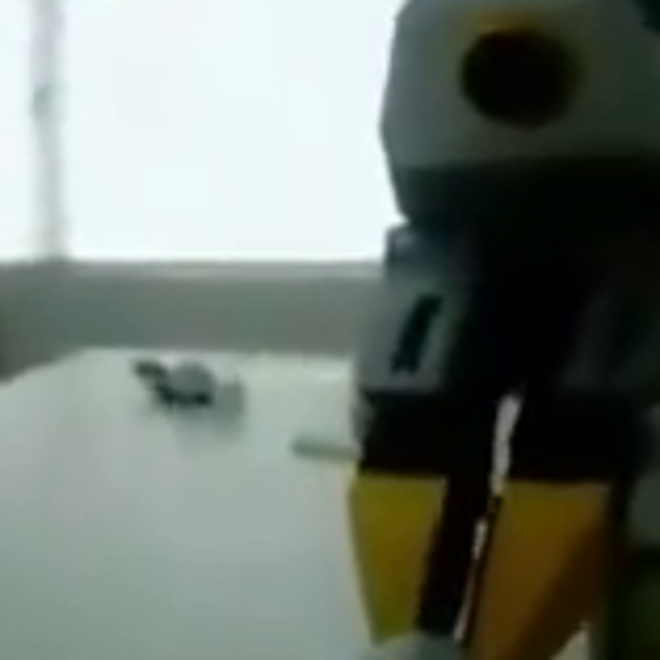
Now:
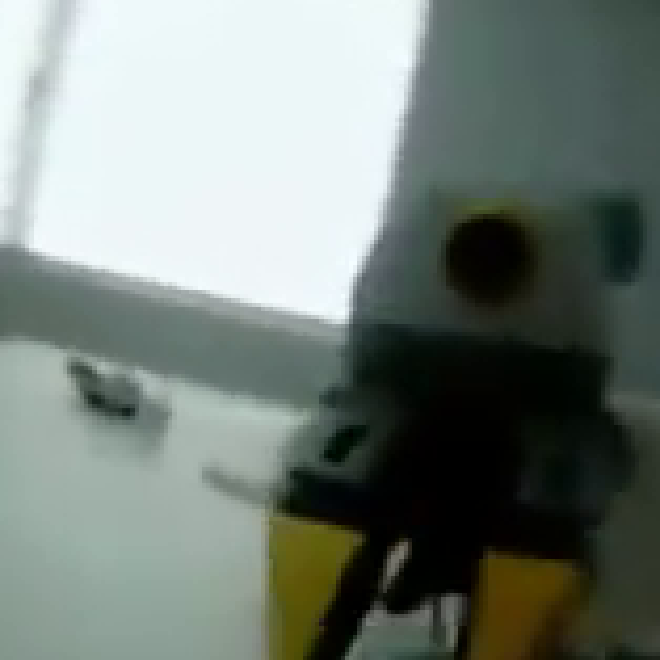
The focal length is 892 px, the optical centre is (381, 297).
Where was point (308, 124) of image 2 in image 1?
[317, 72]
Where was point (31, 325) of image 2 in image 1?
[90, 335]
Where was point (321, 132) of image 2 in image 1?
[331, 77]
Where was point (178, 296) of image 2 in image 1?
[228, 270]
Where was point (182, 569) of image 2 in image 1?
[290, 552]
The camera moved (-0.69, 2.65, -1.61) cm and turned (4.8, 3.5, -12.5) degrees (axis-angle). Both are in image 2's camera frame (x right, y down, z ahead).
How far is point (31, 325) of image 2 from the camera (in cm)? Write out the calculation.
Same point in image 1: (90, 335)
Lens distortion: too large to triangulate
Depth ≈ 258.8 cm
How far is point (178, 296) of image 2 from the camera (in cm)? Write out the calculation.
Same point in image 1: (228, 270)
Lens distortion: small
With the camera's turn undone = (228, 270) rotated by (-4.8, -3.5, 12.5) degrees = (173, 305)
Disparity in y = 305 - 296 = 9 px, too small to triangulate
Depth ≈ 253.0 cm
